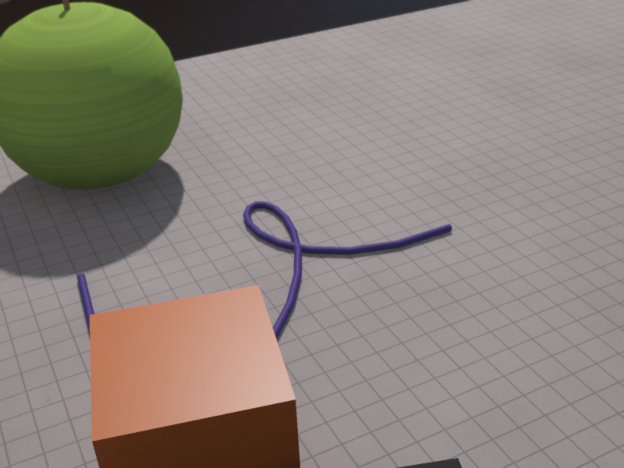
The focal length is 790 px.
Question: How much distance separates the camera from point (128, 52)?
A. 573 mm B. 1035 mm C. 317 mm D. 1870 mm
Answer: C. 317 mm

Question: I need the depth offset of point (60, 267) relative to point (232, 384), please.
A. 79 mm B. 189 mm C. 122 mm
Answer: C. 122 mm

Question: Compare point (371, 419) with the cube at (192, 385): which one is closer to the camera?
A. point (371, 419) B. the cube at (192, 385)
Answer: B. the cube at (192, 385)

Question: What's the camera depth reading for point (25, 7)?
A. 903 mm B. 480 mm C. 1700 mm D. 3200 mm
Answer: D. 3200 mm

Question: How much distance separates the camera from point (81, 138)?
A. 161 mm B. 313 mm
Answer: B. 313 mm

